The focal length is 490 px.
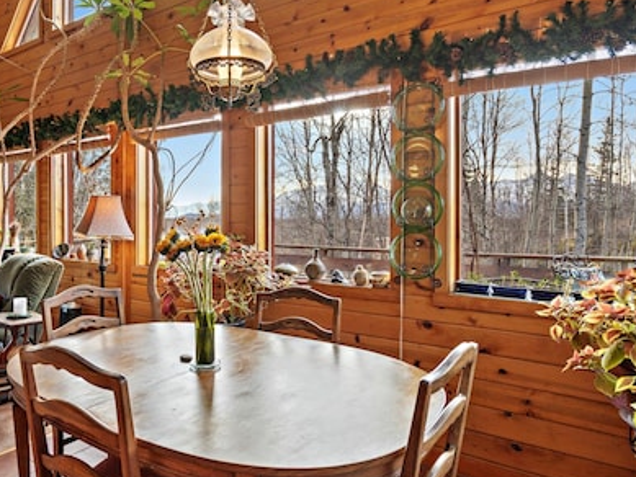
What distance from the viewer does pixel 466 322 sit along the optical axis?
2.67m

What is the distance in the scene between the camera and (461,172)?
2.85 metres

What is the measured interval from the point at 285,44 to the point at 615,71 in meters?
1.87

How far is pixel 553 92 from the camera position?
2737mm

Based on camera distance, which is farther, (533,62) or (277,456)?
(533,62)

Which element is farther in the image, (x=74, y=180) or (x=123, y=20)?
(x=74, y=180)

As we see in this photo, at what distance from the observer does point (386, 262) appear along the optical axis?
310cm

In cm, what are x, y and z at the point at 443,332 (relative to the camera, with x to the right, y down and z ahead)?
(64, 49, 273)

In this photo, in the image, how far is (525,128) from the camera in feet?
9.24

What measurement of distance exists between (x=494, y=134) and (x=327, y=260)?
1229 millimetres

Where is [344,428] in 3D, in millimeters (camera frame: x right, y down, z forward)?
(60, 511, 1367)

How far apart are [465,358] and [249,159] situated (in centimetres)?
243

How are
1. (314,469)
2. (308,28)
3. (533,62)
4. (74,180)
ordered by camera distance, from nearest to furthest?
(314,469) < (533,62) < (308,28) < (74,180)

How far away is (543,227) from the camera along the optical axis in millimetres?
2788

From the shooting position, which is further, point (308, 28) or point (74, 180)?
point (74, 180)

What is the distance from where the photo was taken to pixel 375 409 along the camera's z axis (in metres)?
1.50

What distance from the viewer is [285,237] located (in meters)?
3.45

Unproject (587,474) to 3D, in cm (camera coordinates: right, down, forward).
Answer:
(116, 104, 243)

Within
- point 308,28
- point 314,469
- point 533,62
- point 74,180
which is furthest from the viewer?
point 74,180

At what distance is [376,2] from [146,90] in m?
2.00

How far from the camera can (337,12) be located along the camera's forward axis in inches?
121

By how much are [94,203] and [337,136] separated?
6.13ft

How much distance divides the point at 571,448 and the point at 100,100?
4.19 m
